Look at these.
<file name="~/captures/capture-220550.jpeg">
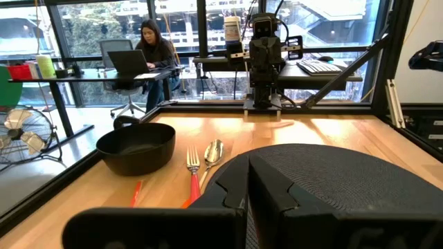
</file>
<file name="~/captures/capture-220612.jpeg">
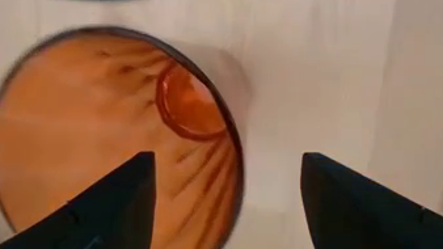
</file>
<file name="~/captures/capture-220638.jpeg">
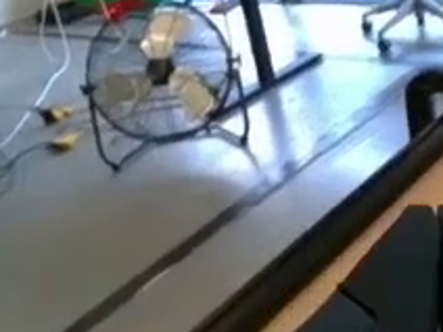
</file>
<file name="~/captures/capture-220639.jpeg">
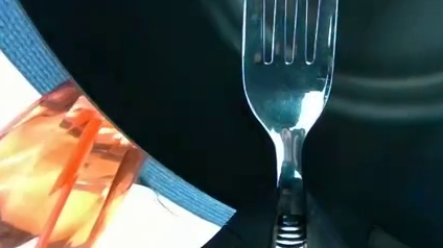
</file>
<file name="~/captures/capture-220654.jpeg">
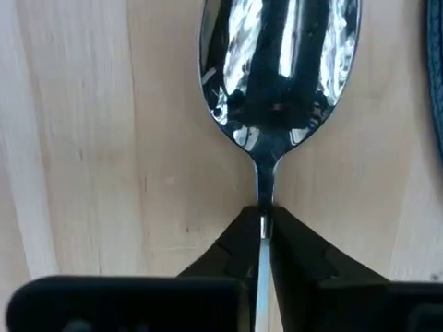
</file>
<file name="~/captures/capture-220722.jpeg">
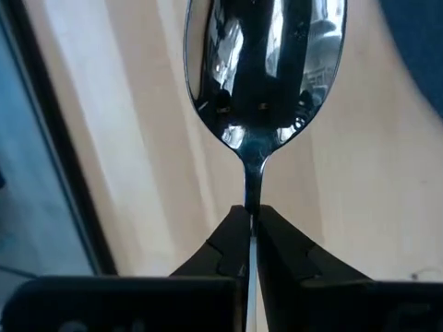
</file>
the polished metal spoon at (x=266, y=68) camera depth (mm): 87
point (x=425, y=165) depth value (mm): 160
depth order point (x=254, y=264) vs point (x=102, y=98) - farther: point (x=102, y=98)
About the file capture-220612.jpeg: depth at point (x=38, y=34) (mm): 297
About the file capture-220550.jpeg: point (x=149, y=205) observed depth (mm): 365
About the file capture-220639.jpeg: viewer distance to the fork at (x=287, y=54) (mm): 96
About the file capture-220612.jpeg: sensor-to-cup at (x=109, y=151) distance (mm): 306
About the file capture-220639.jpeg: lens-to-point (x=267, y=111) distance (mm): 97
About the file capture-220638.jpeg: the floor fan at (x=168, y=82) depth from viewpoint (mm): 2907
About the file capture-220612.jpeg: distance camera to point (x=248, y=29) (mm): 277
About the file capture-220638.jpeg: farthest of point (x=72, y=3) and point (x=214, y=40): point (x=72, y=3)
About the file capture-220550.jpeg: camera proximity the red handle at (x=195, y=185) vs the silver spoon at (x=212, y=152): red handle
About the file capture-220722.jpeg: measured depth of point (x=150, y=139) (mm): 250
